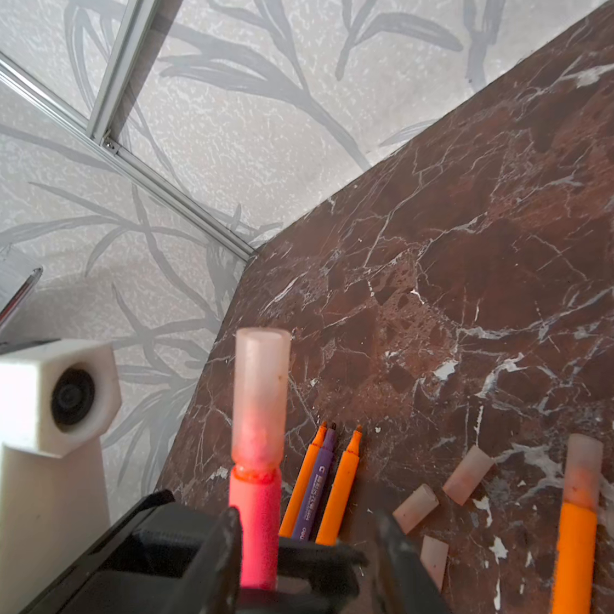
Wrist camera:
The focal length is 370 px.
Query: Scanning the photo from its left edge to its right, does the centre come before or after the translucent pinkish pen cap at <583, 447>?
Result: before
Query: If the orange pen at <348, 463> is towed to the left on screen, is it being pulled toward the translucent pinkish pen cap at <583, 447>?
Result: no
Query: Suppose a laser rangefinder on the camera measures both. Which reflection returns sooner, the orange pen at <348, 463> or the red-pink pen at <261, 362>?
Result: the red-pink pen
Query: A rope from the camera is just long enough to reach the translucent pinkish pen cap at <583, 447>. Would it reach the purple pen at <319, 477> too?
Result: no
